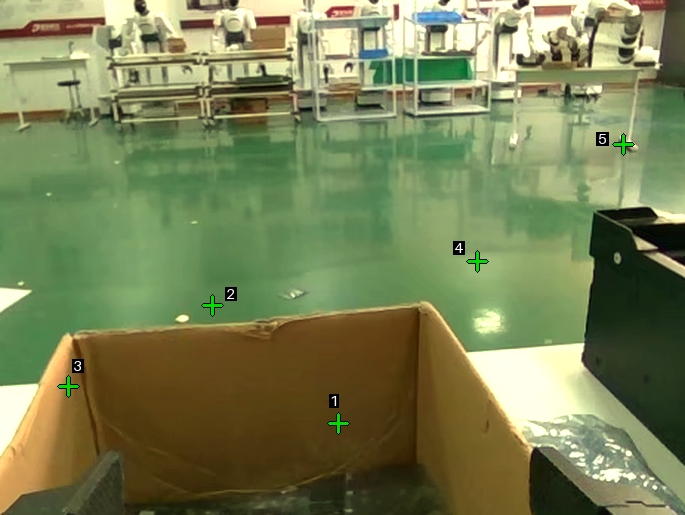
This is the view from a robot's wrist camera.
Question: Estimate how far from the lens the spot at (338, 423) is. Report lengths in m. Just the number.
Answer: 0.4

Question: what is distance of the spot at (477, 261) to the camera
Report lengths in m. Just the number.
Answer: 2.8

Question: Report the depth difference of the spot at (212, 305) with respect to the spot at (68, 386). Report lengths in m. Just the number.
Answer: 2.1

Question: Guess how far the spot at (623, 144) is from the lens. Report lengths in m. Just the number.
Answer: 4.8

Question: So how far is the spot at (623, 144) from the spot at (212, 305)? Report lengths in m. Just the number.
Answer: 3.8

